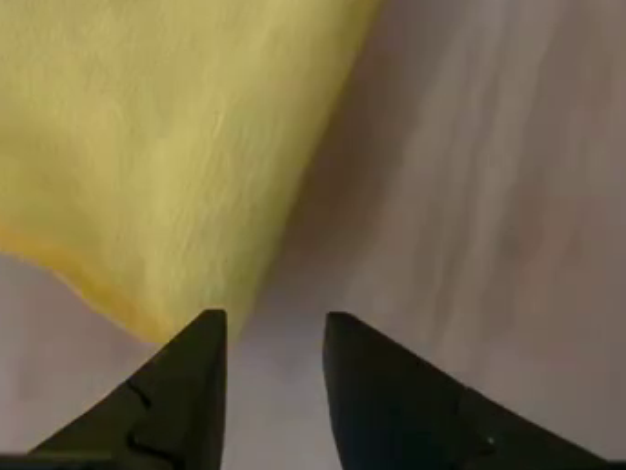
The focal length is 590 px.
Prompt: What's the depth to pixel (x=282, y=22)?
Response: Pixel (x=282, y=22) sits about 12.3 cm away.

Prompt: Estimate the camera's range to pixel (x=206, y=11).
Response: Pixel (x=206, y=11) sits about 12.4 cm away.

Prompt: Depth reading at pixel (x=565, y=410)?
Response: 13.9 cm or so.

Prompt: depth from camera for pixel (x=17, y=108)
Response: 13.0 cm or so.

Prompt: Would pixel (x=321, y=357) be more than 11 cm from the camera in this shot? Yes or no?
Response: Yes.

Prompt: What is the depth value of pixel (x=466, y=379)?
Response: Estimated at 13.9 cm.

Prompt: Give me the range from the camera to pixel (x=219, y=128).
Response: 12.7 cm from the camera.

